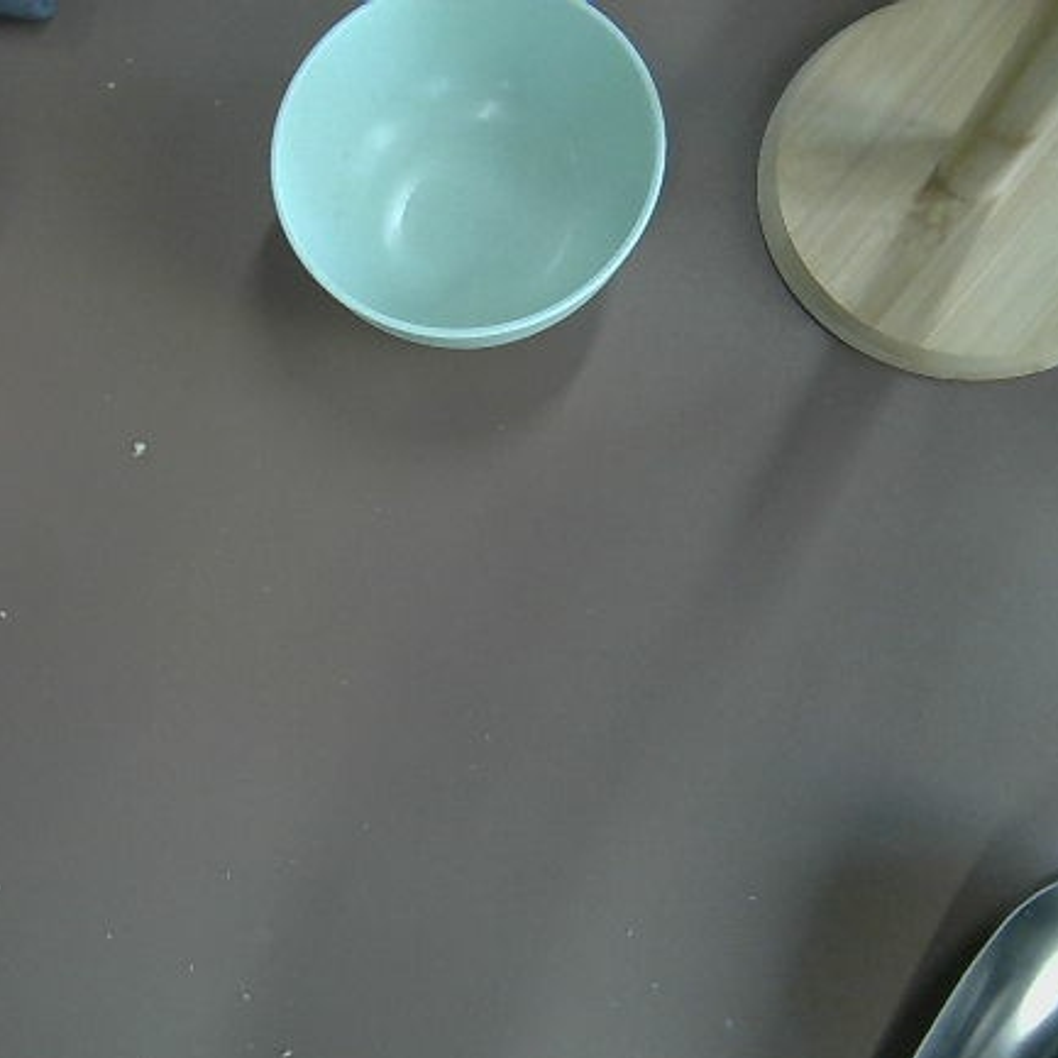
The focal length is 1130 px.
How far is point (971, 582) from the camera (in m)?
0.40
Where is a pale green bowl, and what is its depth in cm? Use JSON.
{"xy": [467, 164], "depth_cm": 43.5}
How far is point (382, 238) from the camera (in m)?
0.43
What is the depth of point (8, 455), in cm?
44.7
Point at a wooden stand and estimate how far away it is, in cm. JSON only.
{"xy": [973, 164], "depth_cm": 38.8}
